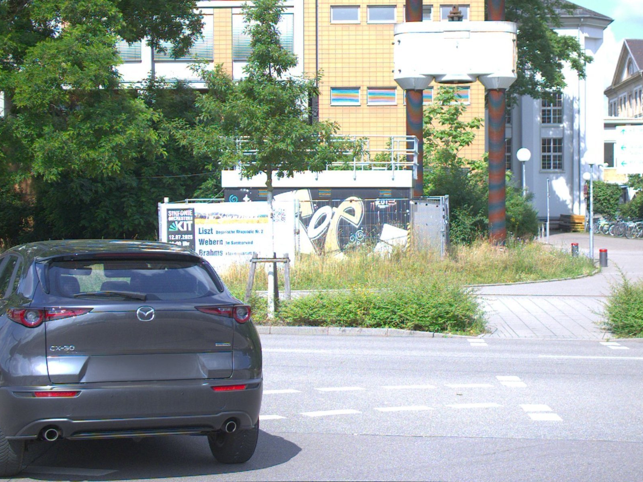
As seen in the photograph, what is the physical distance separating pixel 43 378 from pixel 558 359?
11.2 metres

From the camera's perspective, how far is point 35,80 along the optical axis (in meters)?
35.0

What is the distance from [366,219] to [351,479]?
25.2 m

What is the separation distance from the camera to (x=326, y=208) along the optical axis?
34.2 m

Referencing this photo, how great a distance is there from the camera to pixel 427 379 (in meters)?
15.5

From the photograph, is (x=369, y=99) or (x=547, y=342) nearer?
(x=547, y=342)

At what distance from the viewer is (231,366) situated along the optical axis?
8.44 metres

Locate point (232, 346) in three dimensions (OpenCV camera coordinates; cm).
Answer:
(-55, 65, 853)

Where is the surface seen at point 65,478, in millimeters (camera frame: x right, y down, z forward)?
(-1602, 1478, 8626)

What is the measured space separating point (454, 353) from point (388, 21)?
43616 mm

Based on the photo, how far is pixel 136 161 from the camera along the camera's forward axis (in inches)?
1472

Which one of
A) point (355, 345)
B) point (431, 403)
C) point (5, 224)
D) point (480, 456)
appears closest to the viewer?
point (480, 456)

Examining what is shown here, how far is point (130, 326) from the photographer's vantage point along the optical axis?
26.9ft

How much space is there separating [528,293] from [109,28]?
555 inches

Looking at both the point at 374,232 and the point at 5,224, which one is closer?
the point at 374,232

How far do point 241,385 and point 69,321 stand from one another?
1112 mm

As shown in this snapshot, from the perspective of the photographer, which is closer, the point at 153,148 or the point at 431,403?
the point at 431,403

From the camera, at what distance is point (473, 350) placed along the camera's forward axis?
1981cm

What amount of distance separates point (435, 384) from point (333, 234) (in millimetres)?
19151

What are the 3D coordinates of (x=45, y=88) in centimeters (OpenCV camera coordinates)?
(-699, -382, 3484)

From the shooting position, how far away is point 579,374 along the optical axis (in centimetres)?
1622

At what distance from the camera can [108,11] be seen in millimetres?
35938

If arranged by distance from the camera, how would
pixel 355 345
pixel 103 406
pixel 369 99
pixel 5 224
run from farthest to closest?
pixel 369 99 → pixel 5 224 → pixel 355 345 → pixel 103 406
